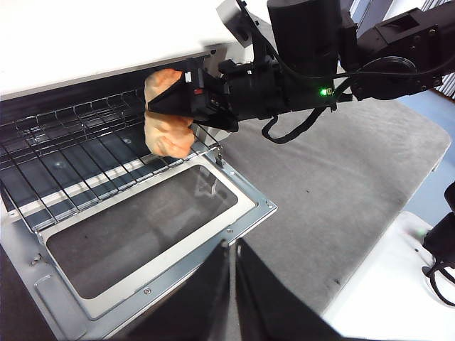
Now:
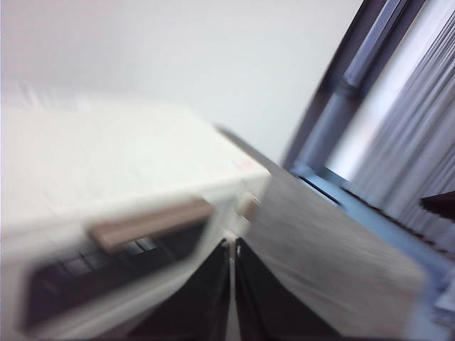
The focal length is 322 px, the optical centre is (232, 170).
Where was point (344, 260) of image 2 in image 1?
[357, 130]
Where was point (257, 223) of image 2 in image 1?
hidden
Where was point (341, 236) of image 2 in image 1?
[358, 107]
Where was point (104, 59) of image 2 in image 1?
out of view
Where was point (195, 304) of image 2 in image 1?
on the gripper
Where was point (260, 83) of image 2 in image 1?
out of view
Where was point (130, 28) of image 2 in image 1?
out of view
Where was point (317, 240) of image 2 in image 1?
[329, 113]
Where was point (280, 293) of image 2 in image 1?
on the gripper
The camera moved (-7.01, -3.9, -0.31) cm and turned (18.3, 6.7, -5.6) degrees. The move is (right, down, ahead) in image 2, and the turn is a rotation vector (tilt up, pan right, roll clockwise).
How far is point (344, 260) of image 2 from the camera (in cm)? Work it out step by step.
Same point in image 1: (357, 130)
Lens distortion: small
With the camera's turn undone = (357, 130) rotated by (-18.3, -6.7, 5.6) degrees = (315, 244)
Disparity in x = 315 − 344 = -29 px
Pixels from centre = 315 − 232 = 83 px
Depth = (focal length × move right − pixels from centre × move ahead) ÷ disparity = (322 × (-7.01) − 83 × (-0.31)) ÷ (-29) = (-2257.22 − (-25.73)) ÷ (-29) = -2231.49 ÷ (-29) = 76.9 cm
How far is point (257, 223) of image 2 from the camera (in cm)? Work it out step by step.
Same point in image 1: hidden, so can't triangulate
Depth by eye ≈ 74.7 cm
